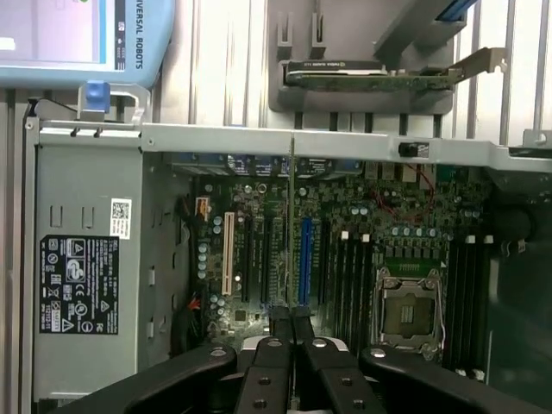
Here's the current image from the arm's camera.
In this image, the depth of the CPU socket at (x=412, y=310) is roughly 0.371 metres.
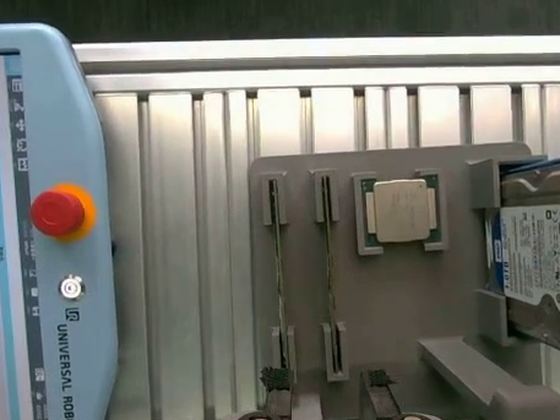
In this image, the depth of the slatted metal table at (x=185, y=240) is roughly 0.361 metres.
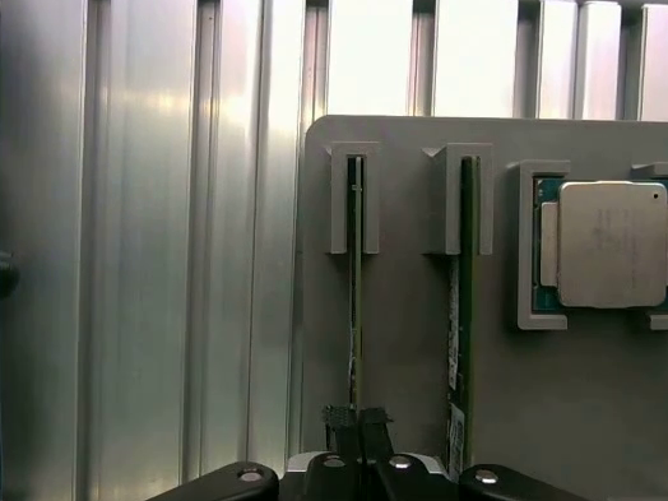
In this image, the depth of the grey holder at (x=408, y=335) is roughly 0.180 metres.
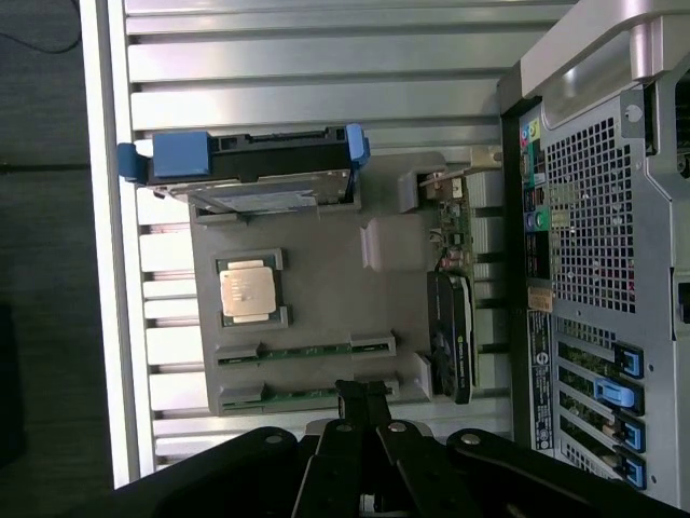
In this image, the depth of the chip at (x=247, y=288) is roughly 0.341 metres.
